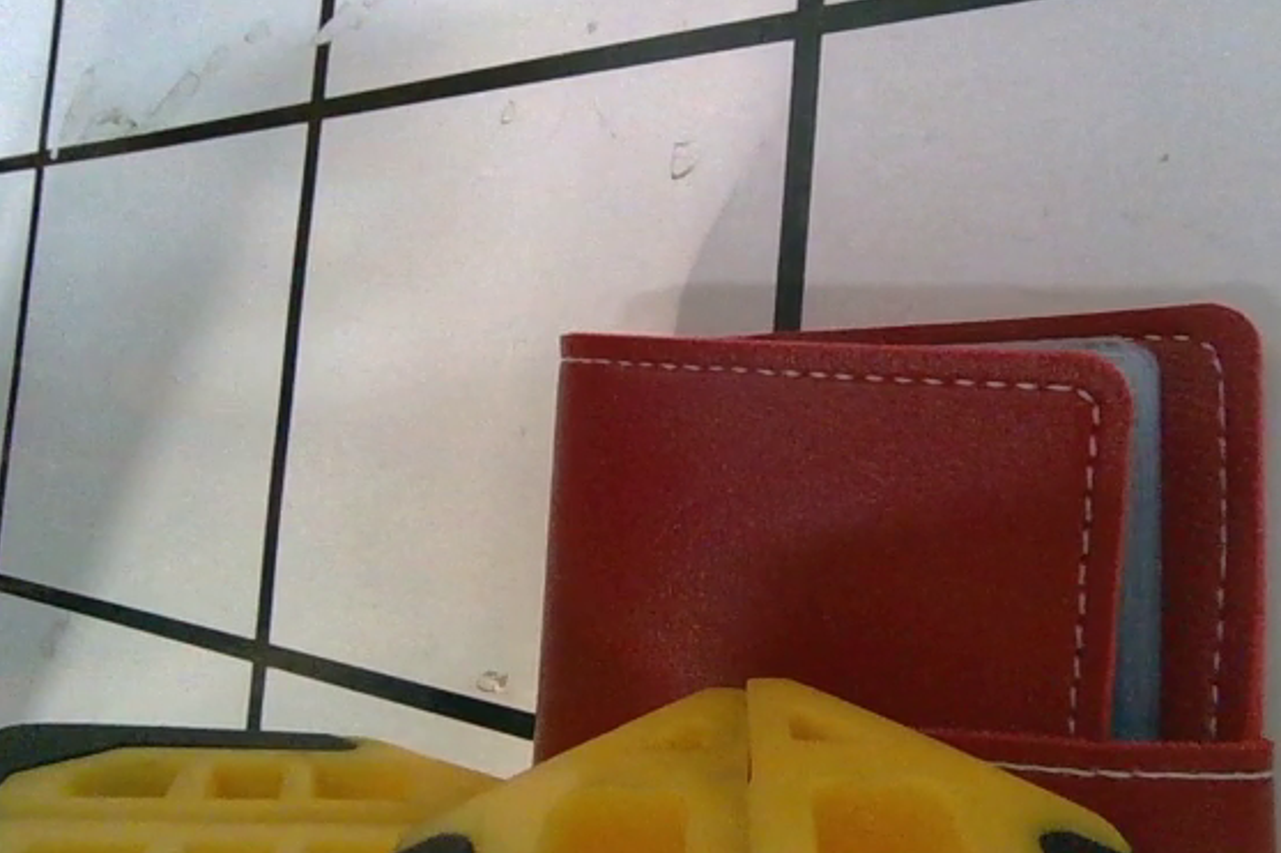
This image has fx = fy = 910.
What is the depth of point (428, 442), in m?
0.141
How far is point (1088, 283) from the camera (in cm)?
9.8
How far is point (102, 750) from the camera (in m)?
0.095
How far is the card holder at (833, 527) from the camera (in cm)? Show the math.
Real size ≈ 7.6 cm
Edge pixels: (543, 646), (1262, 627)
Size in the image = √((1262 - 543)² + (646 - 627)²) = 719 px
Depth = focal length × real size / size in the image = 910 × 7.6 / 719 = 9.6 cm
